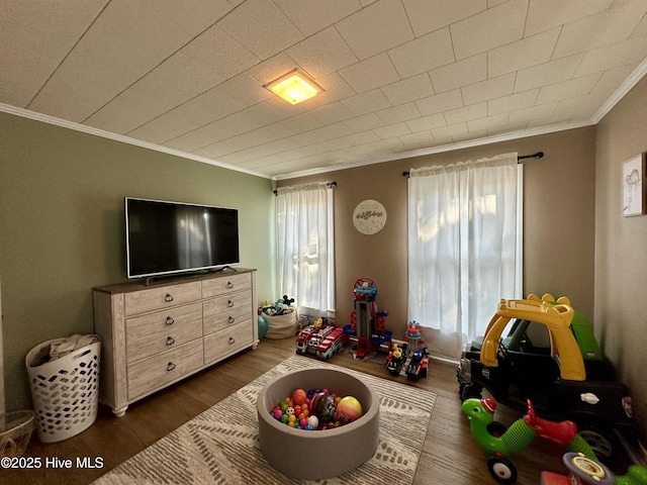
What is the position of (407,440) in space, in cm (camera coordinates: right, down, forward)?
(59, 138, 170)

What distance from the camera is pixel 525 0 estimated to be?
1.00 metres

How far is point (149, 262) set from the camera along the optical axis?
2.29 metres

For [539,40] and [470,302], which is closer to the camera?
[539,40]

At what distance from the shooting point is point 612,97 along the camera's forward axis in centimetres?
177

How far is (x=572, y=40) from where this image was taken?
1.23m

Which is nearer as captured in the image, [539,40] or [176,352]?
[539,40]

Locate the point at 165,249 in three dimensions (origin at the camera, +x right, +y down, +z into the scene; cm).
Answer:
(-157, 7, 241)

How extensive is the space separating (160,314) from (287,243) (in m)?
2.02

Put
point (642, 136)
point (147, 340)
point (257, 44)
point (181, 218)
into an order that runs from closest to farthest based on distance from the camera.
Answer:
point (257, 44), point (642, 136), point (147, 340), point (181, 218)

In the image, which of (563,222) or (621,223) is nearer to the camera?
(621,223)

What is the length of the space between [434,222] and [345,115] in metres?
1.59

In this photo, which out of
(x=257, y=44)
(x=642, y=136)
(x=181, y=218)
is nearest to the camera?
(x=257, y=44)

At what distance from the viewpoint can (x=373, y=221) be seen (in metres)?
3.22

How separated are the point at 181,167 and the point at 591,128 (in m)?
4.08

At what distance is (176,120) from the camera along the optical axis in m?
2.03

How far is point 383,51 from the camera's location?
1.28 meters

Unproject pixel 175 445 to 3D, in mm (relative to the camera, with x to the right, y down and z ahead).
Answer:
(-1012, 1385, 1661)

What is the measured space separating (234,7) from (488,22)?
1134 millimetres

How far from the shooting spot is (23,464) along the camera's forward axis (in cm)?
154

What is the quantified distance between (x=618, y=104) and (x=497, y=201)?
3.24ft

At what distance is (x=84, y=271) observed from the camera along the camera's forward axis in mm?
2119

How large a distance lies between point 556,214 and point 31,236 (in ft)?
14.6
